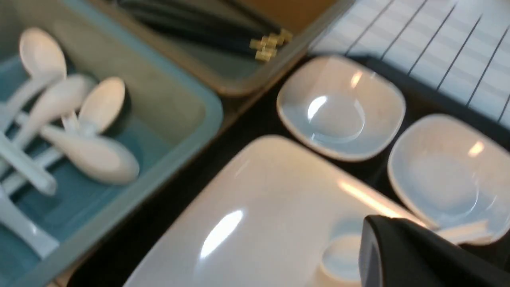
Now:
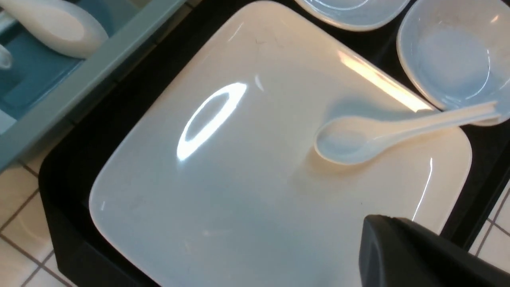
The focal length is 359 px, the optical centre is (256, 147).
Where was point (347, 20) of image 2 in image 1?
[343, 152]
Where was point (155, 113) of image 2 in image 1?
[174, 233]
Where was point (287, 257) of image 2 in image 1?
out of view
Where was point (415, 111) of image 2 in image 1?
hidden
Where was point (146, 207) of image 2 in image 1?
out of view
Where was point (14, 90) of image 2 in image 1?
[53, 213]
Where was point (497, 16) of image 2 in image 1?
[476, 143]
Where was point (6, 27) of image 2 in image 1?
[56, 159]
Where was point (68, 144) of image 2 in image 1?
[93, 263]
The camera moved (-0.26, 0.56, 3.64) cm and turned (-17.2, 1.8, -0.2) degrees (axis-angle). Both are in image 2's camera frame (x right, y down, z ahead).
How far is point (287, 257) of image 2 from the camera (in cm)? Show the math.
Match in image 1: out of view, so can't triangulate
Depth ≈ 27.1 cm
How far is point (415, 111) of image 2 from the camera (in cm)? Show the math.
Match in image 1: hidden, so can't triangulate
Depth ≈ 29.9 cm
